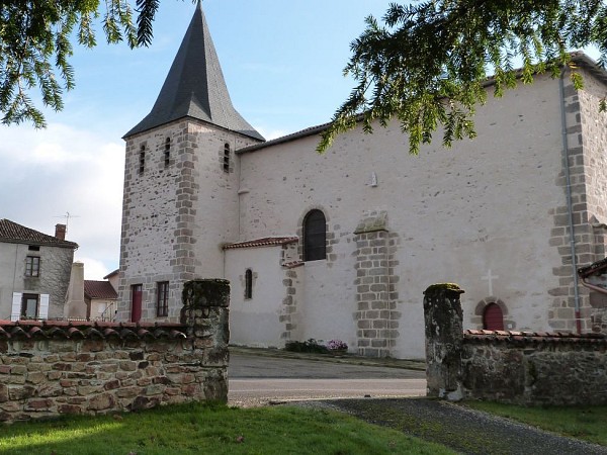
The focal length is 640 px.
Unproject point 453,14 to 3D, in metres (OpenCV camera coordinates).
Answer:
(1.40, -1.99, 5.97)

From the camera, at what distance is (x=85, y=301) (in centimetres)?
4471

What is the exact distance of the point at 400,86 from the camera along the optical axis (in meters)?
6.21

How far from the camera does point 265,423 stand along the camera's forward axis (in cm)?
700

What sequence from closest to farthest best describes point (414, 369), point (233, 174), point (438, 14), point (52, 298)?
point (438, 14), point (414, 369), point (233, 174), point (52, 298)

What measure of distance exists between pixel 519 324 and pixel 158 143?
14300 mm

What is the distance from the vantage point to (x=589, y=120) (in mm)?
15945

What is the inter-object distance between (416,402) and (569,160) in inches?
362

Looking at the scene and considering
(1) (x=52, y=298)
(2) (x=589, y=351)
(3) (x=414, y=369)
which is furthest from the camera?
(1) (x=52, y=298)

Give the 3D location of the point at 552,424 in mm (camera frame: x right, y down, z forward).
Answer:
(3296, 2601, 8475)

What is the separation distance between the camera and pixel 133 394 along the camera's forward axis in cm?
737

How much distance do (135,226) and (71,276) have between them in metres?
13.4

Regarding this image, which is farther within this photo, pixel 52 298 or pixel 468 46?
pixel 52 298

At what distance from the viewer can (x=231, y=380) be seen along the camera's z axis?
11.7 m

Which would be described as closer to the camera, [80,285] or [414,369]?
[414,369]

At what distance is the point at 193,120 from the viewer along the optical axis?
22647 millimetres

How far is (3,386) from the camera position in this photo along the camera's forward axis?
21.8 ft

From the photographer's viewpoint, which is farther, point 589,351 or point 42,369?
point 589,351

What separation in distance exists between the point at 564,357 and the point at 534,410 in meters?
1.28

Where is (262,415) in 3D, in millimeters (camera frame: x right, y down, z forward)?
(-471, 2153, 7333)

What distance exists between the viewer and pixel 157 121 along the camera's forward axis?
2367cm

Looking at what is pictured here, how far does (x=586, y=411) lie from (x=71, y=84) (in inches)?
342

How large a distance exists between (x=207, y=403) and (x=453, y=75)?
469 centimetres
